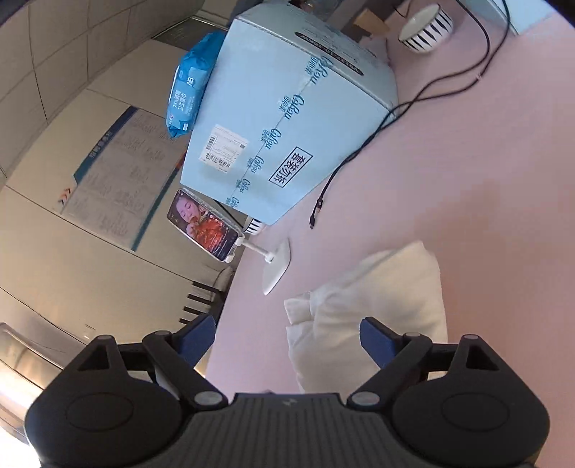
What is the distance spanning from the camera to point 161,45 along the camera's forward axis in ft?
7.207

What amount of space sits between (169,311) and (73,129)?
1.786 m

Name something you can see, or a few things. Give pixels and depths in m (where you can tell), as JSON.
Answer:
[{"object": "white stand", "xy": [277, 266], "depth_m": 0.522}, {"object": "striped bowl", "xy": [426, 28]}, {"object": "blue wipes packet", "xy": [190, 86], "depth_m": 0.329}, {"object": "light blue carton", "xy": [287, 118], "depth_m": 0.398}, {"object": "black cable", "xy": [395, 118]}]

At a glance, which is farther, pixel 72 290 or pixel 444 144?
pixel 72 290

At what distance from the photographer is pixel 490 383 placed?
0.164 ft

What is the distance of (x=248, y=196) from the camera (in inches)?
24.81

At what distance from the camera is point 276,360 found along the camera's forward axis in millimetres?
379

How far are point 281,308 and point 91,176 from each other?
1994 mm

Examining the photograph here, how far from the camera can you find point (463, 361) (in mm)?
65

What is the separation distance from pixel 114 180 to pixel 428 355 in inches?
85.62

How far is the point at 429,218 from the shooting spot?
8.82 inches

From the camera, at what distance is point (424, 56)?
31.9 cm

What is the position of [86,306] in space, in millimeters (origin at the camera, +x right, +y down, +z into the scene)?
(-1314, 338, 1374)

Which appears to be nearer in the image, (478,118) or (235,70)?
(478,118)

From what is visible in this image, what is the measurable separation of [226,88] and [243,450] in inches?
17.65

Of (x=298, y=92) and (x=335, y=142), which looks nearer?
(x=298, y=92)

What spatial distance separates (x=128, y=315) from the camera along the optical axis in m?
1.502

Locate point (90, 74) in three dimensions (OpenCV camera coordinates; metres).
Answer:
(-1.875, -1.713, 1.598)
